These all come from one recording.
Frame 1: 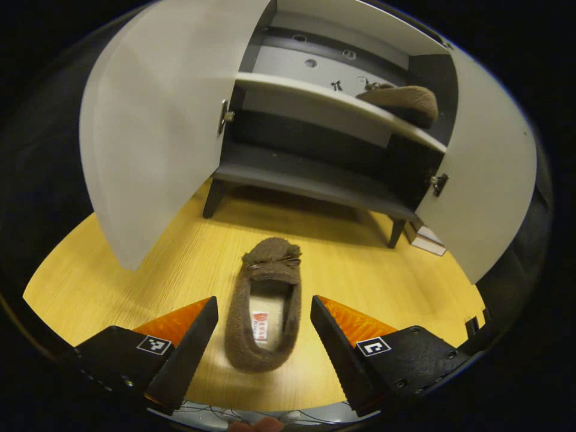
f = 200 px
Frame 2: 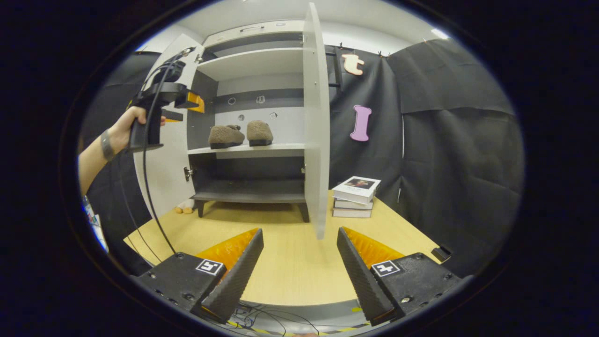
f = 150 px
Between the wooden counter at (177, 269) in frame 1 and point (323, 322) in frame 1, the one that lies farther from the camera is the wooden counter at (177, 269) in frame 1.
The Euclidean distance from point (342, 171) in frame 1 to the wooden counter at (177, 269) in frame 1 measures 46.8 centimeters.
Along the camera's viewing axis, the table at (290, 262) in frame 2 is 33.0 centimeters out.
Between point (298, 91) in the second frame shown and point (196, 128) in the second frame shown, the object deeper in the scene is point (298, 91) in the second frame shown.
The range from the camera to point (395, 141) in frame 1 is 49.2 centimeters.
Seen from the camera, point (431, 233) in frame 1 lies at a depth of 45.6 centimeters.
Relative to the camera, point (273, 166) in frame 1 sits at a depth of 38.6 centimeters.
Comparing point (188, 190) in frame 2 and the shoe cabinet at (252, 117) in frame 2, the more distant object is the shoe cabinet at (252, 117) in frame 2.
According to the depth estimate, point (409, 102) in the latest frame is 78.4 centimeters from the camera.
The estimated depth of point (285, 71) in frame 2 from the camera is 61.7 centimeters.
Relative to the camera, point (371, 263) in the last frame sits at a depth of 7.9 centimeters.
